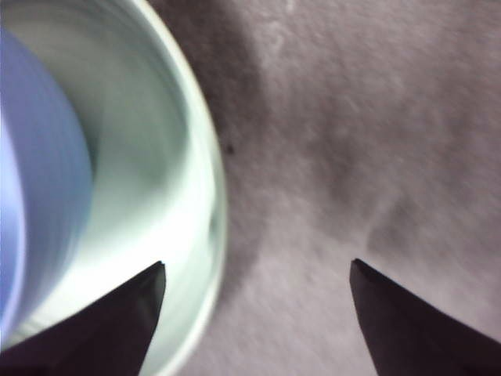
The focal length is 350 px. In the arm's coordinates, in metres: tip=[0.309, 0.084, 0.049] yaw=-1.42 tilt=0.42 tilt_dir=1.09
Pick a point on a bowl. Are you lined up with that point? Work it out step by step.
Bowl: at (31, 173)
Going straight down, the gripper lands at: (277, 252)
Offset right in the image: about -0.056 m
Offset up in the image: about 0.035 m
Image right, in the arm's axes = (cos(yaw), sin(yaw)) = (cos(-1.42), sin(-1.42)) = (0.150, -0.989)
Image up, in the arm's axes = (-sin(yaw), cos(yaw)) = (0.989, 0.150)
Move = offset right * image right + offset up * image up = -0.056 * (0.150, -0.989) + 0.035 * (0.989, 0.150) = (0.026, 0.061) m
Target = tip + move = (0.309, 0.084) + (0.026, 0.061) = (0.335, 0.145) m
Distance to move = sqrt(0.026^2 + 0.061^2) = 0.066 m
Lined up (within 0.02 m)? 0.066 >= 0.02, so no
